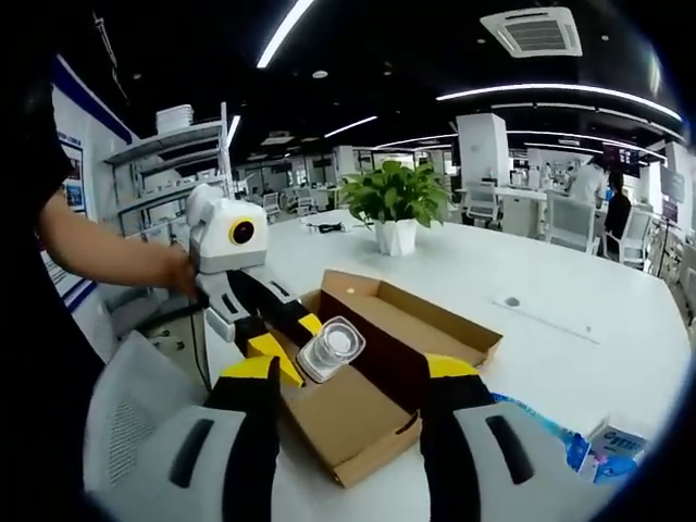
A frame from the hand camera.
**Could you estimate how far the box at <375, 359> is from the camera? Answer in cm. Roughly is fine. Say it as you would aloud.**
Thirty-one centimetres.

**Report the depth value at the plant at <395, 200>. Answer in cm. Roughly is fine. Say it as you would aloud.**
Sixty-five centimetres.

**Okay, how far behind point <215, 268> does point <465, 104> sit? Answer in cm. Roughly is fine. Say it as you would aloud.**
Three hundred seventy-three centimetres.

**distance camera point <516, 161>
Answer in cm. Roughly is fine. Say it as you would aloud.**
Four hundred sixty-eight centimetres.

**What's the distance from my viewpoint to point <525, 336>? Answer in cm. Roughly is fine. Say it as you would aloud.**
Thirty-two centimetres.

